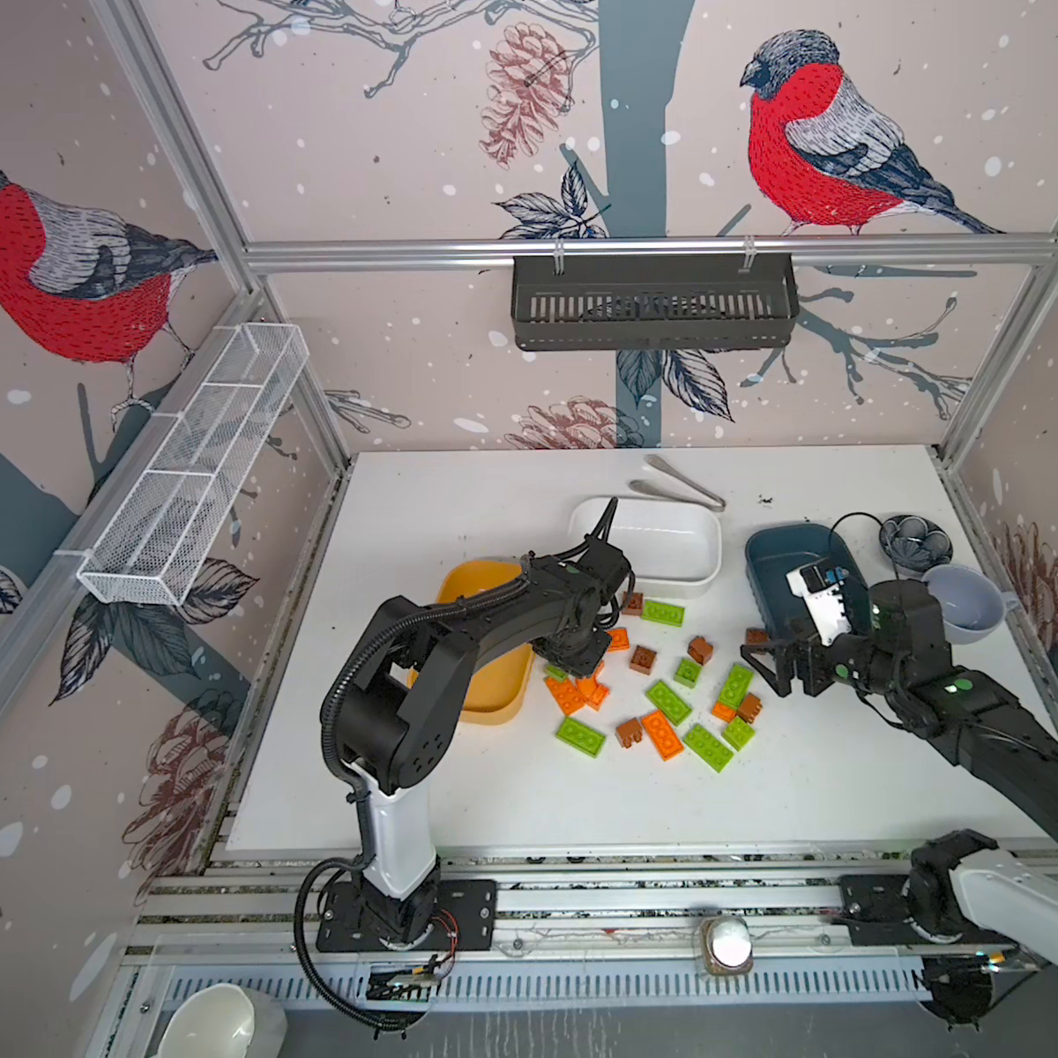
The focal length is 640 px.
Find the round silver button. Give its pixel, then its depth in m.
(727, 941), 0.635 m
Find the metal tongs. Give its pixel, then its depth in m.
(672, 482), 1.214 m
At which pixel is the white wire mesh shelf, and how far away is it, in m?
(191, 462), 0.806 m
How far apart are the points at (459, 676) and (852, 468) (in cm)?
96.7
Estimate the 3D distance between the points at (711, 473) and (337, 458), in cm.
73.3
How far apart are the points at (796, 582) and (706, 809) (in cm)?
32.7
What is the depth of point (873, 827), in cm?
81.6
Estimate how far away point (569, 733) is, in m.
0.886
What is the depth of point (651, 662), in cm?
94.8
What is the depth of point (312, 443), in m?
1.223
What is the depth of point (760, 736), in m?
0.888
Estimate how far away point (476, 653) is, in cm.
51.6
